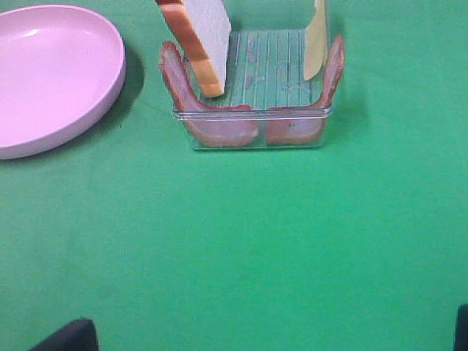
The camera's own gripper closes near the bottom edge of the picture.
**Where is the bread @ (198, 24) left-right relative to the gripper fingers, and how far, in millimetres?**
54 millimetres to the left

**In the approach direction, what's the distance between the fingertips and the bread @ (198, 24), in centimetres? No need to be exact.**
about 36 centimetres

